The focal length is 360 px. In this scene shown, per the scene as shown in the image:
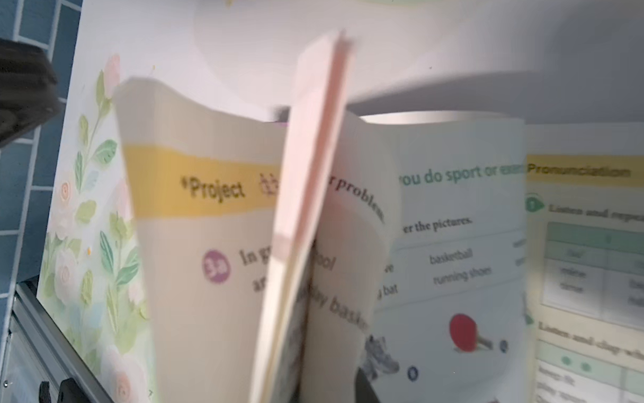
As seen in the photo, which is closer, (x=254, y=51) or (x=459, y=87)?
(x=459, y=87)

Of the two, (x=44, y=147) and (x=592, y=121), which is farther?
(x=44, y=147)

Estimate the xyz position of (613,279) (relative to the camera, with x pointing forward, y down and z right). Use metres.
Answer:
(0.147, 0.026, 0.109)

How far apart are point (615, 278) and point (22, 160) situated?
0.61m

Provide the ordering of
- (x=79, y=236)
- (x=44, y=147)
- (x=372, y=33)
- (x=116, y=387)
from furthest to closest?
1. (x=44, y=147)
2. (x=79, y=236)
3. (x=116, y=387)
4. (x=372, y=33)

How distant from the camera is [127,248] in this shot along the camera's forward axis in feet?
1.09

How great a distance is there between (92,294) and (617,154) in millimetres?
437

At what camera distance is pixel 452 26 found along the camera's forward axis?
0.18 meters

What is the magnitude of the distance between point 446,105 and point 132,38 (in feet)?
1.04

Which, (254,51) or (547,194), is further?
(254,51)

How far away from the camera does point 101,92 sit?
0.37 m

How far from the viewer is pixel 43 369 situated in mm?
427

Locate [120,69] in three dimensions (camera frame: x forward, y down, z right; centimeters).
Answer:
(34.8, -12.9, -21.2)

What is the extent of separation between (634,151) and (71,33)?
1.930ft

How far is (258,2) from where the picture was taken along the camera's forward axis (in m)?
0.25

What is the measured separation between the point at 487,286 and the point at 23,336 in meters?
0.59

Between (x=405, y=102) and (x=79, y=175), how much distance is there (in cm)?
38.7

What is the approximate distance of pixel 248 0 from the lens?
25.2 centimetres

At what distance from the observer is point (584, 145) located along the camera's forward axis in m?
0.15

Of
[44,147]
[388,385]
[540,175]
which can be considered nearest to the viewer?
[388,385]

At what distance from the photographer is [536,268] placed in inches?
6.30

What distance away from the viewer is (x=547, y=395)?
0.516 feet

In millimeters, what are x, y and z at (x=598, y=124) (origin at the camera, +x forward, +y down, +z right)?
(150, -29, 109)
